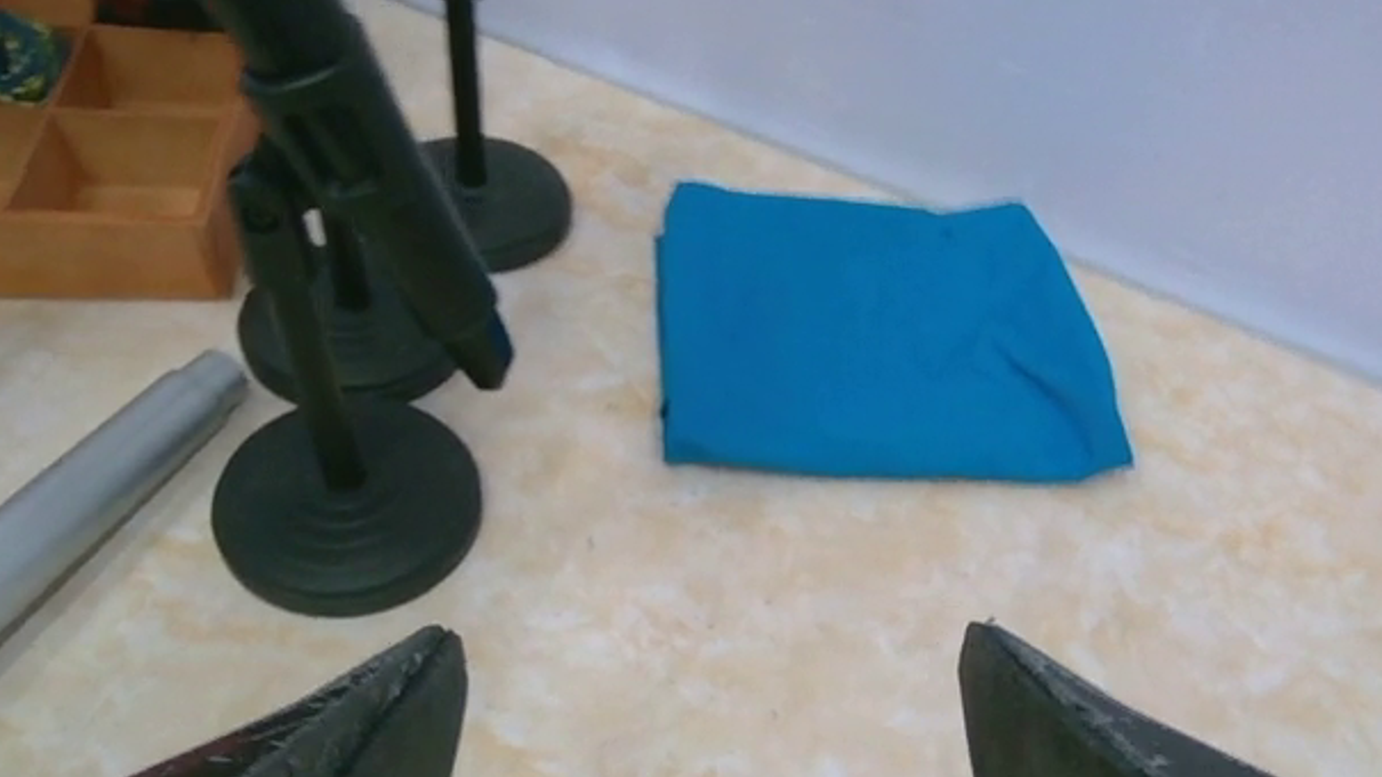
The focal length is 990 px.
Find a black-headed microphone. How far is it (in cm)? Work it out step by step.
Position in the image: (316, 92)
Edge pixels: (306, 181), (405, 124)
Size in pixels = sqrt((405 - 306)^2 + (181 - 124)^2) = 114 px
True size: about 3.4 cm
Distance = focal length * true size / size in pixels = 990 * 3.4 / 114 = 29.5 cm
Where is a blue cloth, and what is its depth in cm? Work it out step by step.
Position in the image: (882, 350)
Edge pixels: (658, 323), (1105, 352)
Size in pixels = sqrt((1105 - 658)^2 + (352 - 323)^2) = 448 px
True size: about 23.8 cm
Distance = focal length * true size / size in pixels = 990 * 23.8 / 448 = 52.6 cm
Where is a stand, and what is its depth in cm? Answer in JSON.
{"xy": [505, 183], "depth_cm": 56.4}
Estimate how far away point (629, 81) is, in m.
0.702
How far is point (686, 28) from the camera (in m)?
0.670
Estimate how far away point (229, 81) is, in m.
0.581
